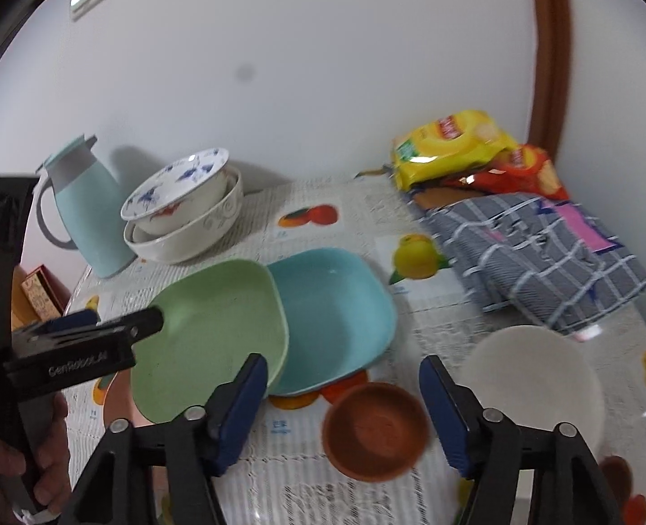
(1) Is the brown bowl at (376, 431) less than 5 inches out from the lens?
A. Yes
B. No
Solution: B
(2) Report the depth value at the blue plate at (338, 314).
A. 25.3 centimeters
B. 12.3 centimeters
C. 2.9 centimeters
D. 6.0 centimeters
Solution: A
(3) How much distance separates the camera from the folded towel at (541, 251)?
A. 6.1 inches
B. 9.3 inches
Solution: B
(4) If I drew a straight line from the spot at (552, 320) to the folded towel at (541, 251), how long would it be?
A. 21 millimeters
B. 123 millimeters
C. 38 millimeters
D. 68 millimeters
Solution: B
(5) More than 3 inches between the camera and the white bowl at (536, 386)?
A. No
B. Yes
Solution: B
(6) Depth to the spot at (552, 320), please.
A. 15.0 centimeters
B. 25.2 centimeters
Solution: A
